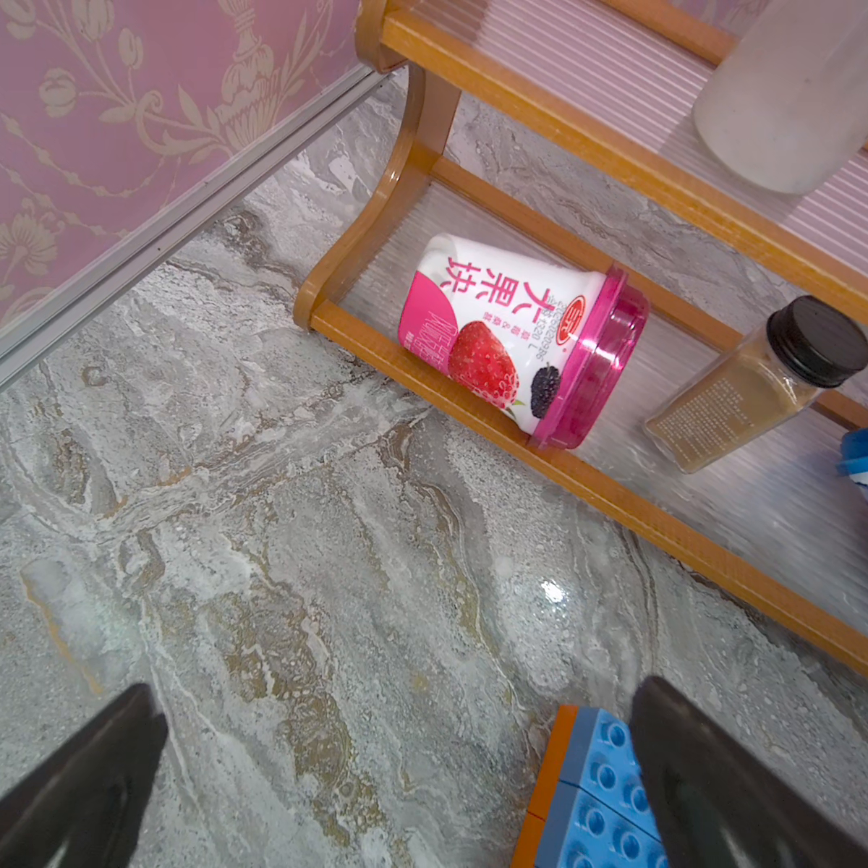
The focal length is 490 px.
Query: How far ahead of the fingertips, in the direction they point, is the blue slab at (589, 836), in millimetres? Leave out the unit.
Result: 43
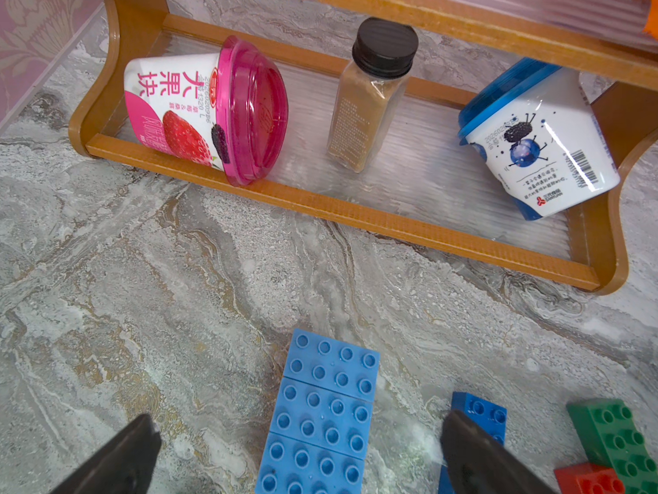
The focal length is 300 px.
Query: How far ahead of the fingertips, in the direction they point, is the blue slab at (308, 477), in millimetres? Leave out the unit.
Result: 42
